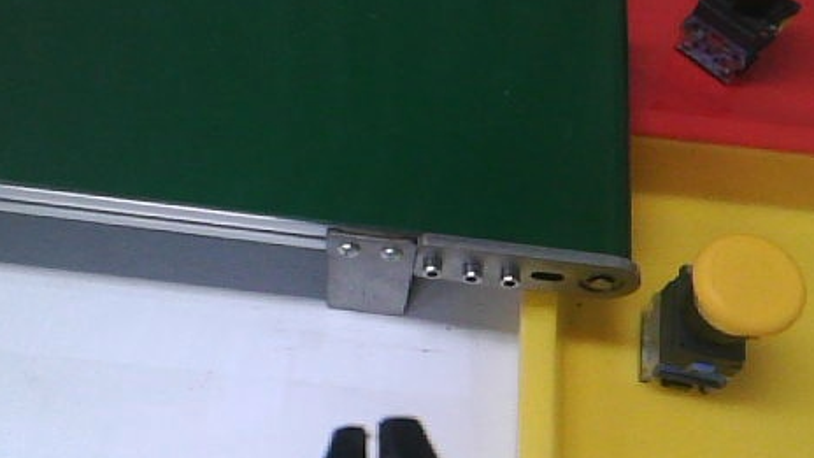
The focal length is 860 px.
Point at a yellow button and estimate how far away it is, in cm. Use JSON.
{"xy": [748, 283], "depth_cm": 29.8}
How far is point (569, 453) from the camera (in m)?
0.345
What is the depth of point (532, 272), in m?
0.315
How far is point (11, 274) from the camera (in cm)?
37.2
